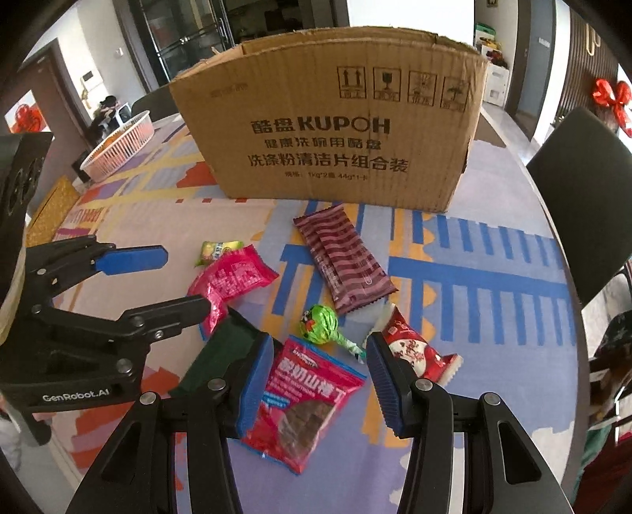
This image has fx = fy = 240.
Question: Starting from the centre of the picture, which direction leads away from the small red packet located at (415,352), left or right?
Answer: left

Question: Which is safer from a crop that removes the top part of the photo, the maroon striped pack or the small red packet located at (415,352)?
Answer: the small red packet

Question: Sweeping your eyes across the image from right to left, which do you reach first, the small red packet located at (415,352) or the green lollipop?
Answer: the small red packet

